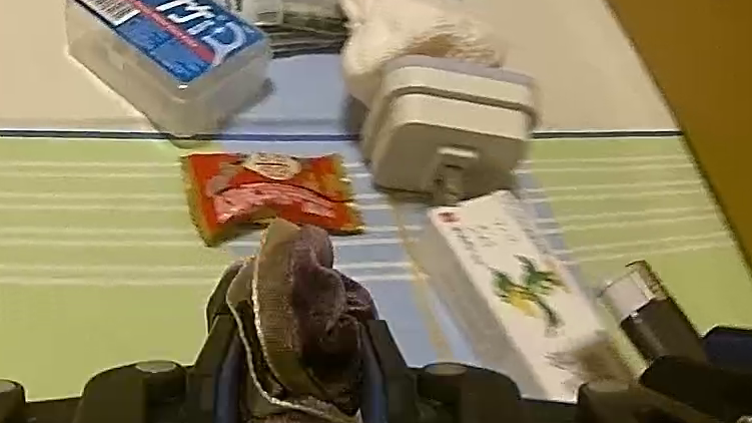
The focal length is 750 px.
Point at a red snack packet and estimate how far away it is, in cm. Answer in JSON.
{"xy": [232, 189], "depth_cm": 28.8}
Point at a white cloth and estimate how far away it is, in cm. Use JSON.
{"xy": [394, 17], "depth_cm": 30.8}
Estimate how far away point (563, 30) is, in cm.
42.9
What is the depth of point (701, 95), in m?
0.364
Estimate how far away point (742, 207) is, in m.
0.328
